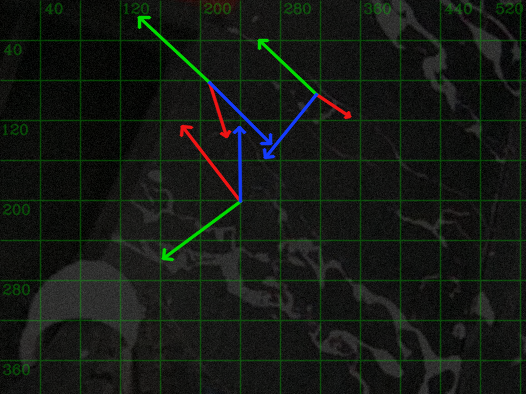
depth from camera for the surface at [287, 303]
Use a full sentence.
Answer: Measured from the camera, the surface at [287, 303] is 298 millimetres away.
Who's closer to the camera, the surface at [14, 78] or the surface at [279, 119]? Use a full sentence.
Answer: Between the surface at [279, 119] and the surface at [14, 78], the nearer to the camera turns out to be the surface at [14, 78].
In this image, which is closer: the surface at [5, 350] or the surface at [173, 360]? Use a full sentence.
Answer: Between the surface at [5, 350] and the surface at [173, 360], the one more in the foreground is the surface at [173, 360].
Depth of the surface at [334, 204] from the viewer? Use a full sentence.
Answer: The surface at [334, 204] lies at roughly 325 millimetres from the camera.
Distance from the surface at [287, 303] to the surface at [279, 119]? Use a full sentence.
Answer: Measured in 3D, the distance from the surface at [279, 119] to the surface at [287, 303] is 67 millimetres.
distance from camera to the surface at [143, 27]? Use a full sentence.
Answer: Relative to the camera, the surface at [143, 27] sits at a depth of 116 millimetres.
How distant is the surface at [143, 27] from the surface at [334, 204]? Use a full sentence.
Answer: The distance of the surface at [334, 204] from the surface at [143, 27] is about 213 millimetres.
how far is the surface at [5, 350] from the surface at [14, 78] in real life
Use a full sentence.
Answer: A straight line from the surface at [14, 78] to the surface at [5, 350] would be 45 millimetres long.
